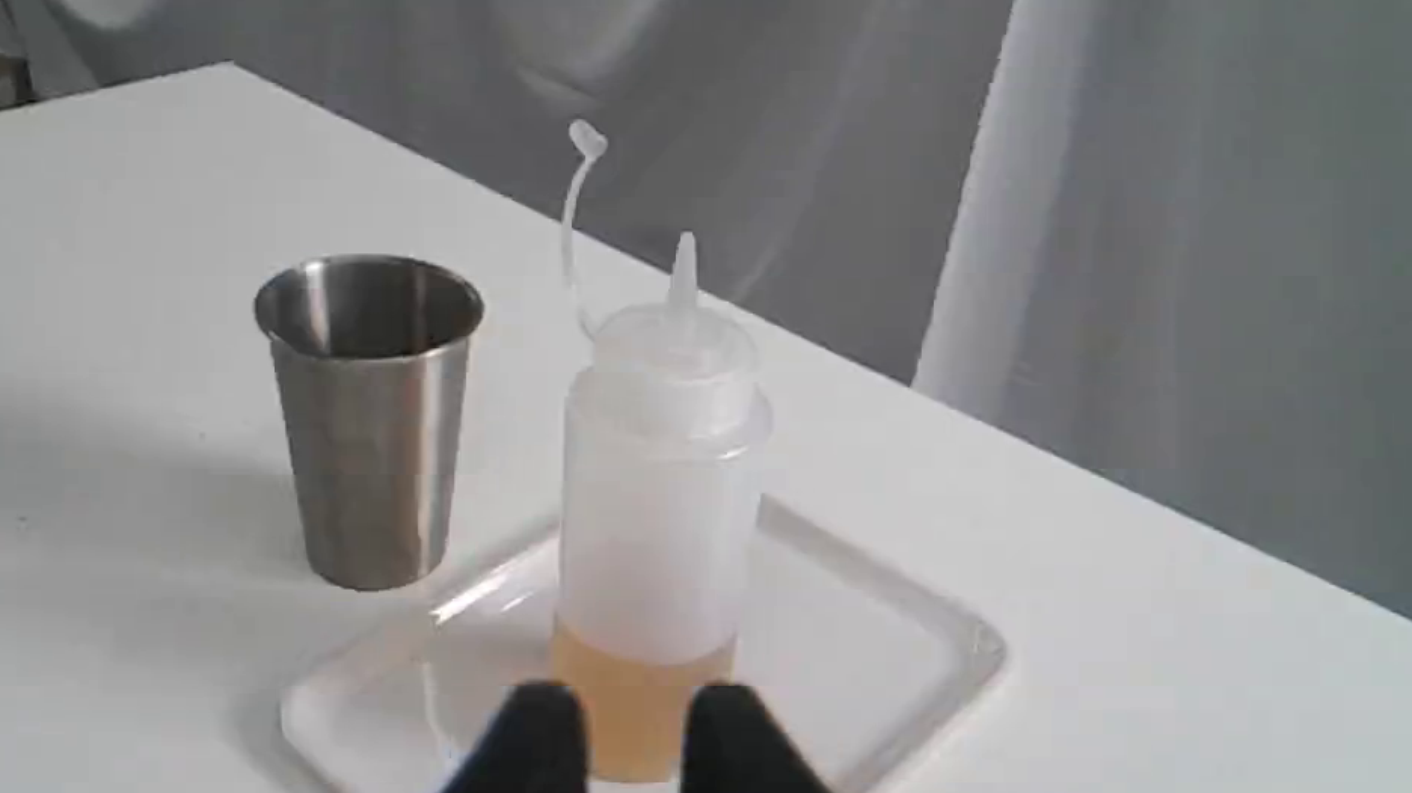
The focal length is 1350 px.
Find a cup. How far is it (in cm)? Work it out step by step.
Location: (368, 315)
Edges: (357, 255), (426, 573)
Apparent size = √((426 - 357)² + (573 - 255)²) = 325 px
True size ≈ 13.7 cm
Distance from the camera = focal length × true size / apparent size = 1350 × 13.7 / 325 = 56.9 cm
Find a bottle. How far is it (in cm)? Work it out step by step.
Location: (670, 418)
Edges: (566, 451), (760, 455)
Apparent size = √((760 - 566)² + (455 - 451)²) = 194 px
True size ≈ 6.5 cm
Distance from the camera = focal length × true size / apparent size = 1350 × 6.5 / 194 = 45.2 cm
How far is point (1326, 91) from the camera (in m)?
1.128
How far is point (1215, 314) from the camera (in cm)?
126.6
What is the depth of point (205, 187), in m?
0.890
